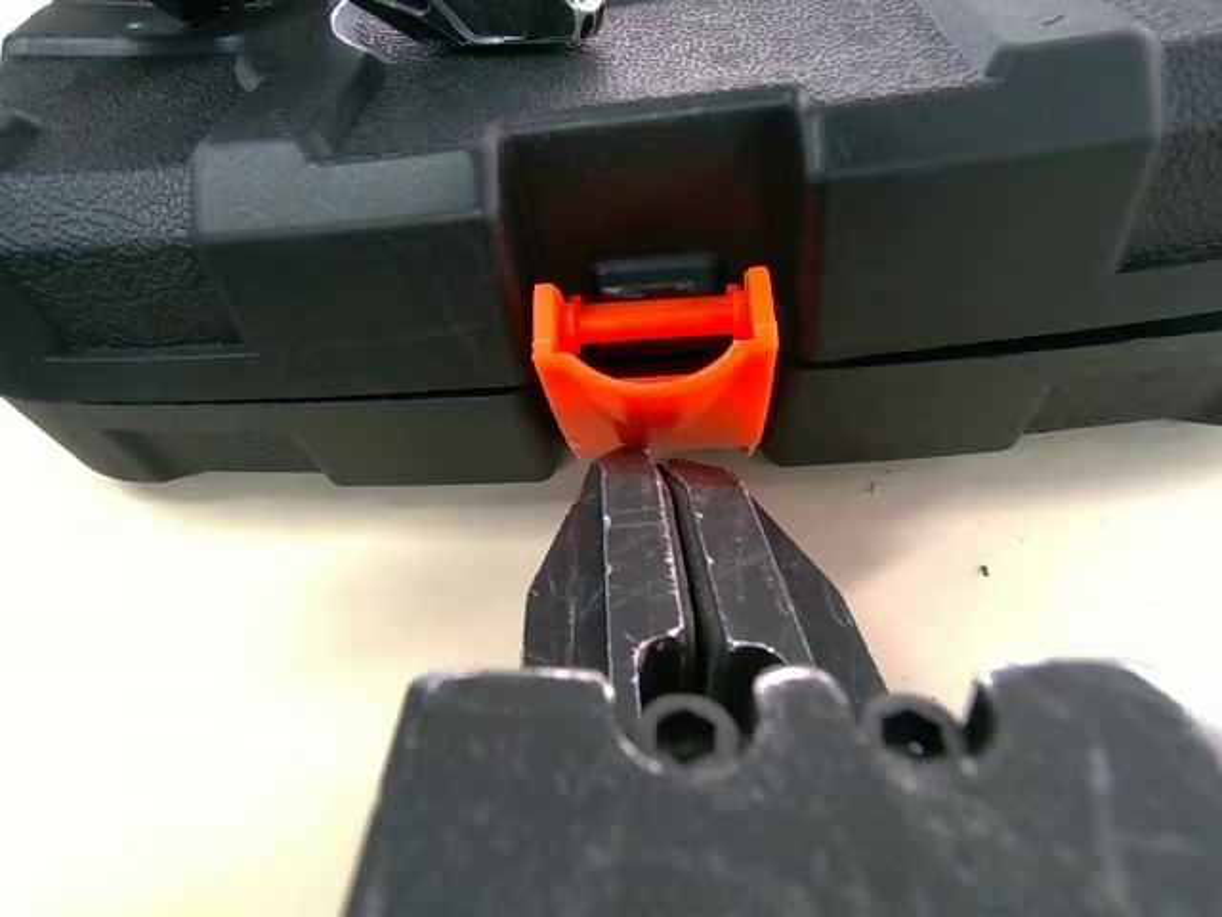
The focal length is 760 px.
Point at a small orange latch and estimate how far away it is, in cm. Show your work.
Position in the image: (715, 405)
Edge pixels: (538, 375), (776, 356)
Apparent size = √((776 − 538)² + (375 − 356)²) = 239 px
True size ≈ 2.8 cm
Distance = focal length × true size ÷ apparent size = 760 × 2.8 ÷ 239 = 8.9 cm
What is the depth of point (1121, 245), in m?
0.09
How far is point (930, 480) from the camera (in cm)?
11.8
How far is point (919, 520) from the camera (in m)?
0.11
